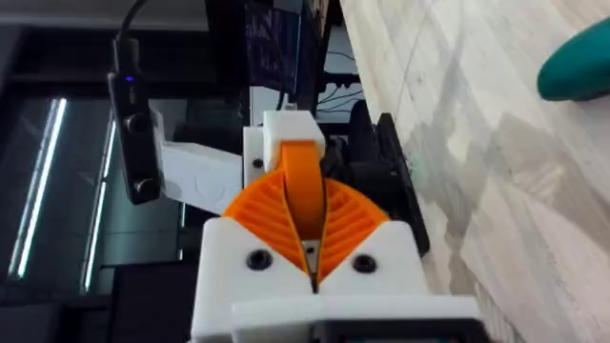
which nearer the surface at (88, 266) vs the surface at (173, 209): the surface at (88, 266)
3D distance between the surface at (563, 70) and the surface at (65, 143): 3.6 metres
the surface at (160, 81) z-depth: 2.8 metres
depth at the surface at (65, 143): 3.0 metres
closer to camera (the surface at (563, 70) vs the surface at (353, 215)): the surface at (353, 215)
